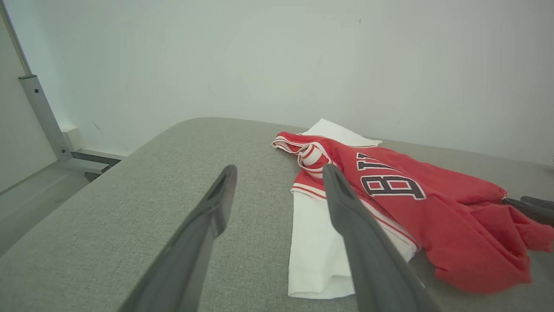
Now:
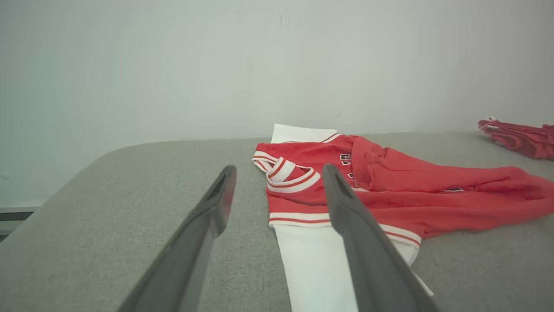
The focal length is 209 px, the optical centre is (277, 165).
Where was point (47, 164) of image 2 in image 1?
[131, 121]
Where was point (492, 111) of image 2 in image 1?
out of view
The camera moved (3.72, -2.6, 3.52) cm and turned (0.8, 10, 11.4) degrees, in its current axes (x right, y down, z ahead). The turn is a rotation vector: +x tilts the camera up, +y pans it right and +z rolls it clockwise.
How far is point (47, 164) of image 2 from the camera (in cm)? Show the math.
Same point in image 1: (131, 121)
Lens distortion: too large to triangulate
Depth: about 59.4 cm
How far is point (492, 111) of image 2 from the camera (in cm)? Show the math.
Same point in image 1: out of view, so can't triangulate
Depth: about 70.1 cm
